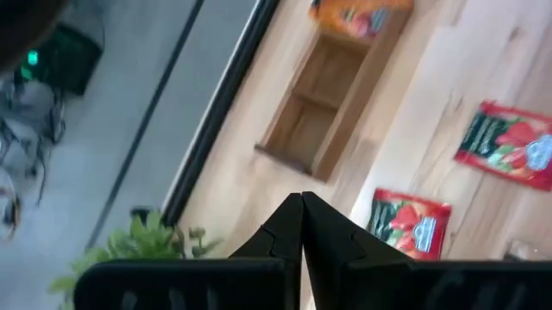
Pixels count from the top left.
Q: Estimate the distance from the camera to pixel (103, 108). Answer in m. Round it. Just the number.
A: 2.2
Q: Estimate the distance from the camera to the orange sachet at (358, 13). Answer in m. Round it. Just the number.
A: 0.3
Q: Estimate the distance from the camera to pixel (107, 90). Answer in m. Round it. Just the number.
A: 2.2
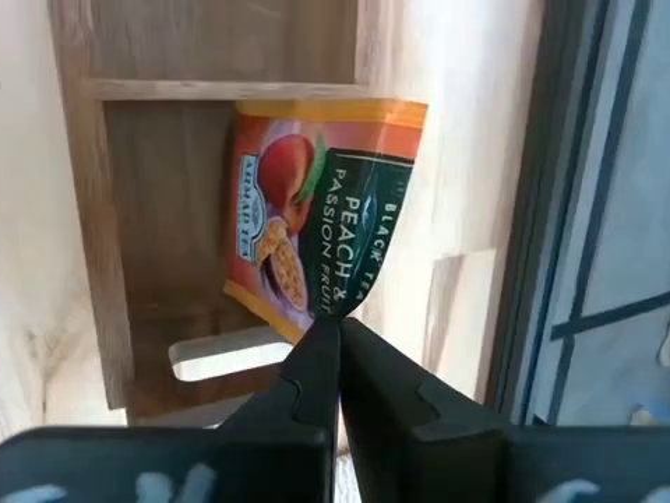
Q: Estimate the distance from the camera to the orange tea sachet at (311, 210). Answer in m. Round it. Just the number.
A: 0.1
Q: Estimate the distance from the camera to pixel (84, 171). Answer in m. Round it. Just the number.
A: 0.1
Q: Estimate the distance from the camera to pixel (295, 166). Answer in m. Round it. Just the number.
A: 0.1
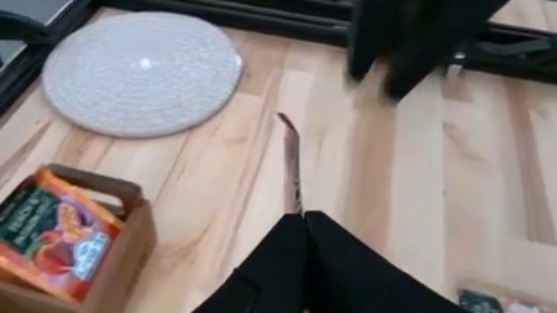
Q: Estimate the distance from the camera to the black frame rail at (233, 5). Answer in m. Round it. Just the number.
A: 0.6
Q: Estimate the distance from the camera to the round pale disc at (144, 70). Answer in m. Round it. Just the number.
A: 0.5
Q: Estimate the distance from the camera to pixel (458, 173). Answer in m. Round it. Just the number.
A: 0.4
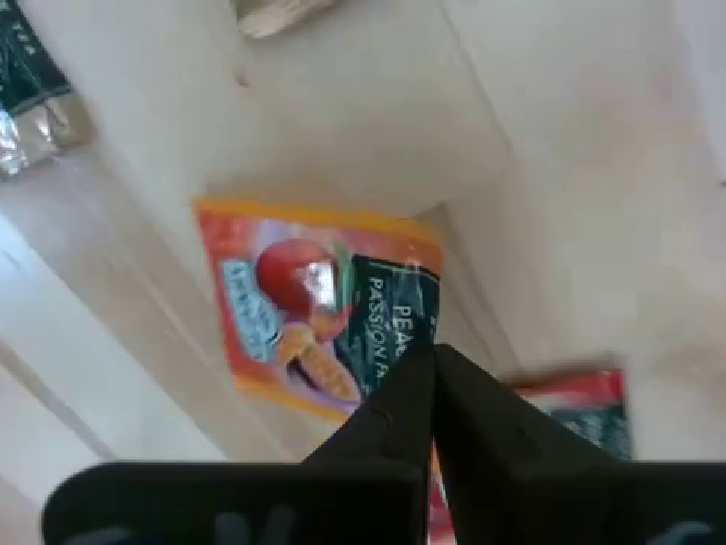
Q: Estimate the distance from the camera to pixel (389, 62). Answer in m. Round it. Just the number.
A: 0.1
